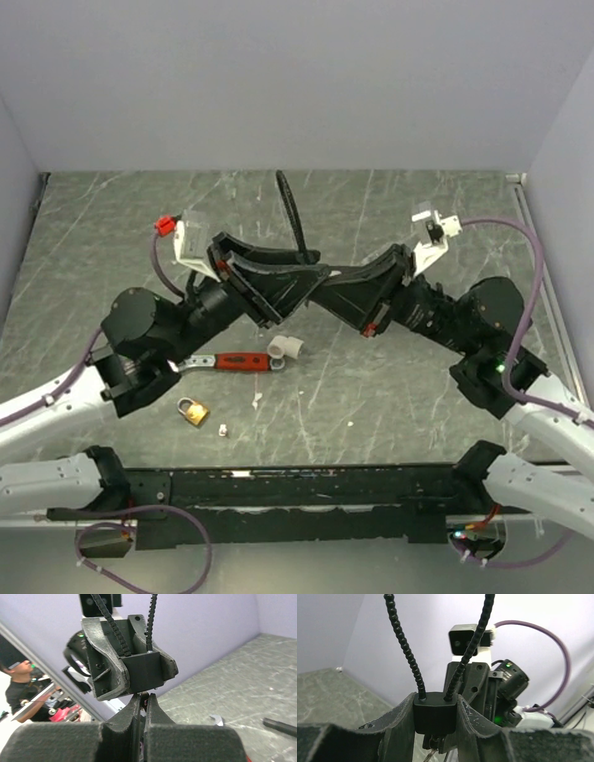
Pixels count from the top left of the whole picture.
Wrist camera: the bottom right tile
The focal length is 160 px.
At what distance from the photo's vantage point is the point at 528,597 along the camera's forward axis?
1.999 ft

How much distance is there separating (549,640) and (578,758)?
2.414 feet

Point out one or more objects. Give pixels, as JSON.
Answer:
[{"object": "key", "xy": [429, 757]}]

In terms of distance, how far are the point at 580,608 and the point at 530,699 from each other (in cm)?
38.6

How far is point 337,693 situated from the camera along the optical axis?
67.5 cm

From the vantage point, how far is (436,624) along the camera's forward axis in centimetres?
68.7

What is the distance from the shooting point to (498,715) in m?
0.30

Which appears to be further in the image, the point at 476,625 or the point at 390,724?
the point at 476,625

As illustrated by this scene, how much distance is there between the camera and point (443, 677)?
0.73 m

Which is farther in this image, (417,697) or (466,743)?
(417,697)

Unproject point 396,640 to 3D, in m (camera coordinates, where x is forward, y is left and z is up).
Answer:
(0.749, 0.232, 0.176)

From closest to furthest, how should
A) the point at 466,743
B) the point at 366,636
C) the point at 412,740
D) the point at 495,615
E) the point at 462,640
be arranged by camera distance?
the point at 466,743 → the point at 412,740 → the point at 462,640 → the point at 495,615 → the point at 366,636

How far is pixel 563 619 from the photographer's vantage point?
605 mm

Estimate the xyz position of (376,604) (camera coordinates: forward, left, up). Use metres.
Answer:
(0.731, 0.315, 0.337)

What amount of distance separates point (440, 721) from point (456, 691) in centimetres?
7.4

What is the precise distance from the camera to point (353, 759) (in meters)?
0.04

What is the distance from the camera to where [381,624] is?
748 millimetres

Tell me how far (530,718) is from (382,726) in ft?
1.27
